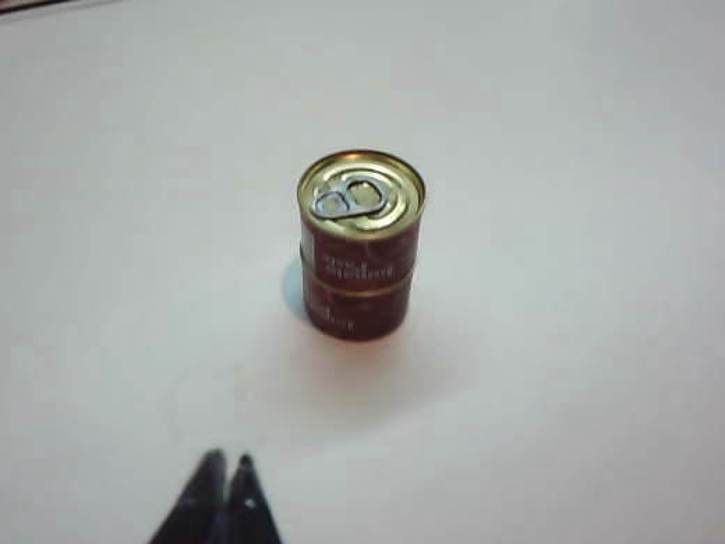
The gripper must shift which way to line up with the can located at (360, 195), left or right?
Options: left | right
right
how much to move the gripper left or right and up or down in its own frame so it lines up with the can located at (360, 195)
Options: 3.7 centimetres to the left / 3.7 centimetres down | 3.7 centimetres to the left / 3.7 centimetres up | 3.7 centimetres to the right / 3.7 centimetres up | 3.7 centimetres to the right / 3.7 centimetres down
3.7 centimetres to the right / 3.7 centimetres down
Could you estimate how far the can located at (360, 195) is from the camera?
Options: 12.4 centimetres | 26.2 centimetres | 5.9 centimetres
26.2 centimetres
